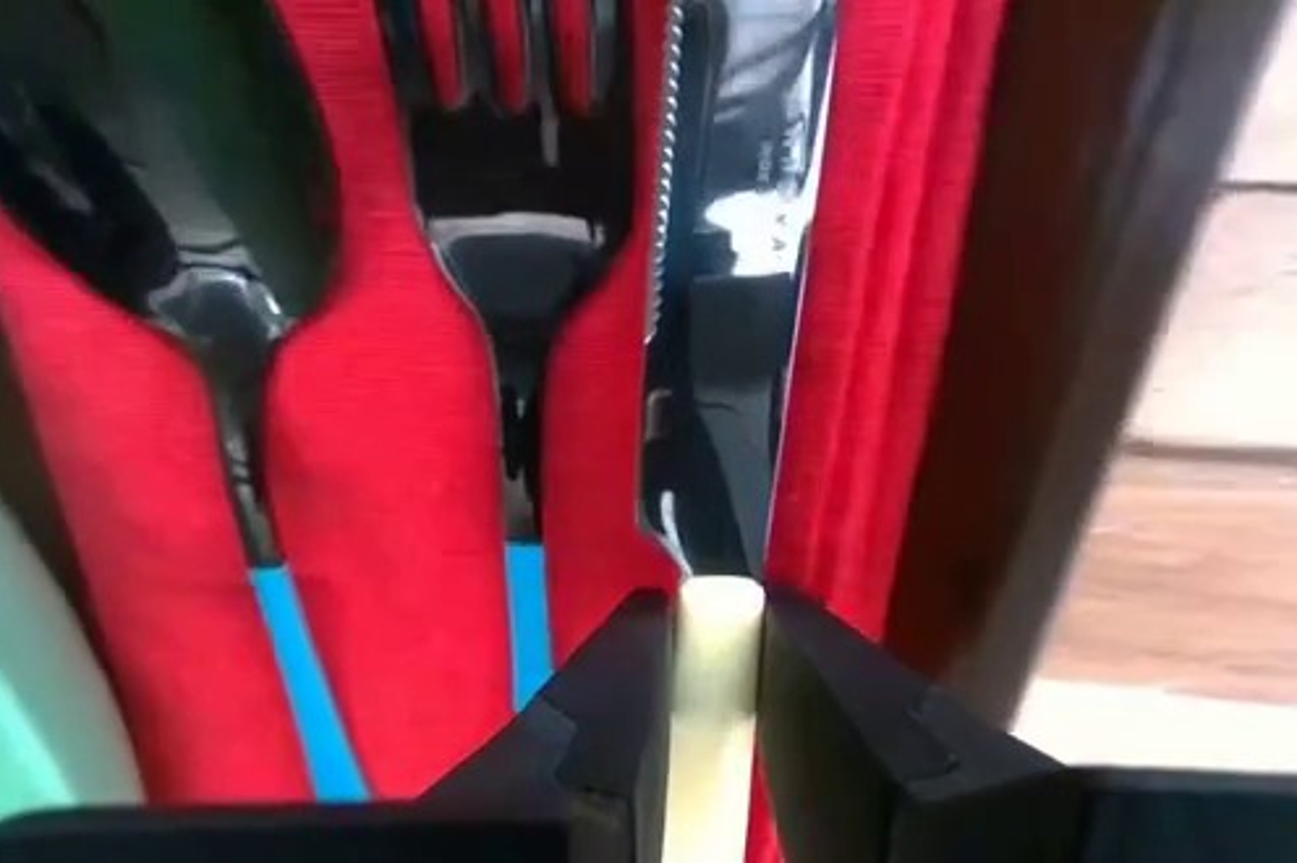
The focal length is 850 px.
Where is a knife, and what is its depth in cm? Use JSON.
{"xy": [751, 48], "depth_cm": 7.9}
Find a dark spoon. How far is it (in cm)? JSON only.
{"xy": [124, 108], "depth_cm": 8.5}
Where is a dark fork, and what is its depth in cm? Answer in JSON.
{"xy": [519, 168], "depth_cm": 8.9}
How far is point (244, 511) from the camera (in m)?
0.113
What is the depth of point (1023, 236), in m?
0.083
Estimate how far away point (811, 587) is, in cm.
10.6
